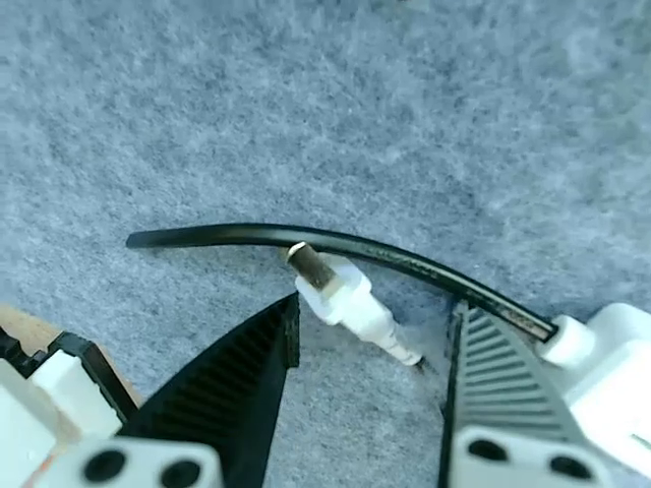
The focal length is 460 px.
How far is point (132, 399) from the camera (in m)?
0.205
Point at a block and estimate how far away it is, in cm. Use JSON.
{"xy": [616, 356], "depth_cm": 10.6}
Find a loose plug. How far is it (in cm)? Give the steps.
Location: (347, 294)
Opposite edges: (333, 324), (371, 289)
Size in the image = √((371 − 333)² + (324 − 289)²) = 52 px
Real size ≈ 1.4 cm
Distance = focal length × real size ÷ size in the image = 460 × 1.4 ÷ 52 = 12.4 cm
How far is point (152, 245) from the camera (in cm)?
14.6
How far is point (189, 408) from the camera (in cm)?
8.9
